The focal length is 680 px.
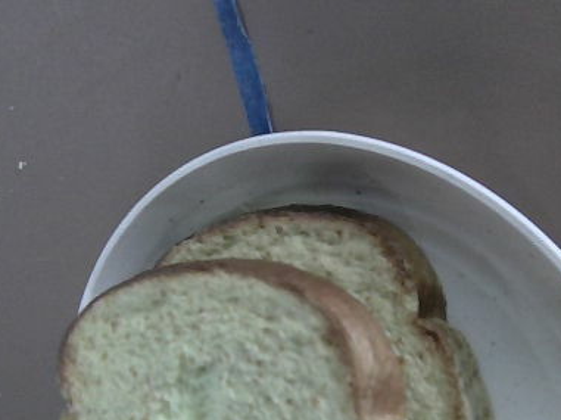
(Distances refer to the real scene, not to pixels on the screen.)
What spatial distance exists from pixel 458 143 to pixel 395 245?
0.04 meters

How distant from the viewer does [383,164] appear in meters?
0.18

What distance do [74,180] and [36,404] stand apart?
106 millimetres

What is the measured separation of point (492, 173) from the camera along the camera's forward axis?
0.19 m

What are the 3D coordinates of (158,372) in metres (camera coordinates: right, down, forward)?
(-0.024, 0.032, 0.136)

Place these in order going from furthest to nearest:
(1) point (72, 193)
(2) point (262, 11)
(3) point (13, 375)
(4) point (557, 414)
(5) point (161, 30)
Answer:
(3) point (13, 375) → (1) point (72, 193) → (5) point (161, 30) → (2) point (262, 11) → (4) point (557, 414)

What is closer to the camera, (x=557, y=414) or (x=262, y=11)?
(x=557, y=414)

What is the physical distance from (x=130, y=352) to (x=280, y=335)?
0.117 ft

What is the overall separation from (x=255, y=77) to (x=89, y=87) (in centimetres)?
8.0

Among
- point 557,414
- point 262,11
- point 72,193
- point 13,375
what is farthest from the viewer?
point 13,375

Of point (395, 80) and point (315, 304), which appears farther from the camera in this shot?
point (395, 80)

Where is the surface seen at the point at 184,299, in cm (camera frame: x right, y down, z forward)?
(-1.9, 1.8, 13.4)

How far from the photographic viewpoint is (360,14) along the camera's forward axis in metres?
0.21

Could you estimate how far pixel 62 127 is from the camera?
28.6cm

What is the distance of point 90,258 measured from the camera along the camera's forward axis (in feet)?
0.93

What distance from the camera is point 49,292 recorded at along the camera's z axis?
299 mm

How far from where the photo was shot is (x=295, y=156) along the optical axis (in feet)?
0.64

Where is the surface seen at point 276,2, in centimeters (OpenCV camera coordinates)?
(-0.1, -6.7, 22.6)

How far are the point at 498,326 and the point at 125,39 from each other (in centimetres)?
17.1

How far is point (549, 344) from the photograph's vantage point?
0.18 meters

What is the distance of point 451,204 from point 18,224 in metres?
0.20

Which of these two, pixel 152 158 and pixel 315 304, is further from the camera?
pixel 152 158

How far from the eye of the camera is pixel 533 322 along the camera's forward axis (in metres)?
0.18
